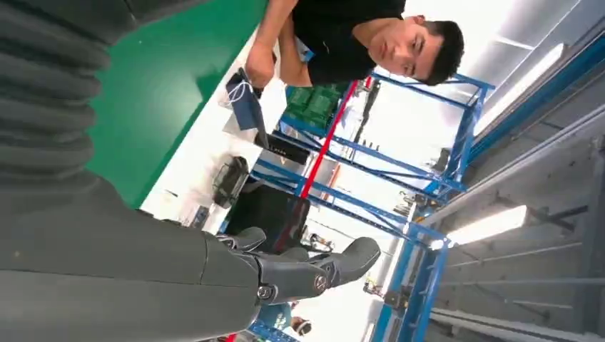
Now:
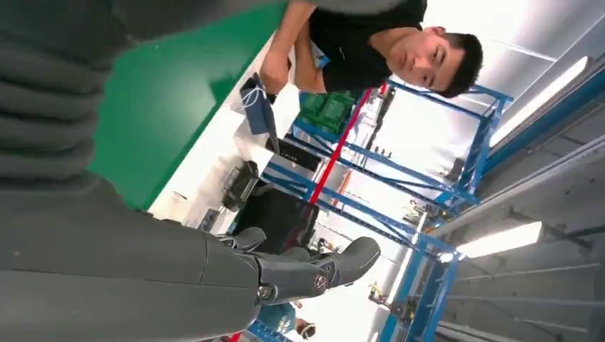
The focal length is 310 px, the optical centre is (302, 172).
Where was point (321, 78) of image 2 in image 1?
[306, 72]
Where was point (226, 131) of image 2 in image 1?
[214, 127]
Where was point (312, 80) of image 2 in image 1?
[297, 74]
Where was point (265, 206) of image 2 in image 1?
[256, 202]
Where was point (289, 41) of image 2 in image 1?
[273, 35]
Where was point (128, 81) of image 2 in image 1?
[113, 77]
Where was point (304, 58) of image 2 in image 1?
[288, 52]
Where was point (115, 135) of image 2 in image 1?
[103, 133]
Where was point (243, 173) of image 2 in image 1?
[233, 169]
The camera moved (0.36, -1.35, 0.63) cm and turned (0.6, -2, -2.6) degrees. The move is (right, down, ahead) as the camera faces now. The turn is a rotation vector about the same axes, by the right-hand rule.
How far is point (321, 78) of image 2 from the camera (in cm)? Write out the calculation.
Same point in image 1: (306, 72)
Lens distortion: small
Corrected for the turn = (306, 72) rotated by (-0.6, 2, 2.6) degrees = (321, 76)
Shift in y = 76 − 78 = -2 px, too small to triangulate
Depth ≈ 123.6 cm
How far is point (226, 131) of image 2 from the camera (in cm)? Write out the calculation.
Same point in image 1: (214, 127)
Lens distortion: small
Corrected for the turn = (214, 127) rotated by (-0.6, 2, 2.6) degrees = (228, 127)
Shift in y = 127 − 131 = -4 px, too small to triangulate
Depth ≈ 87.2 cm
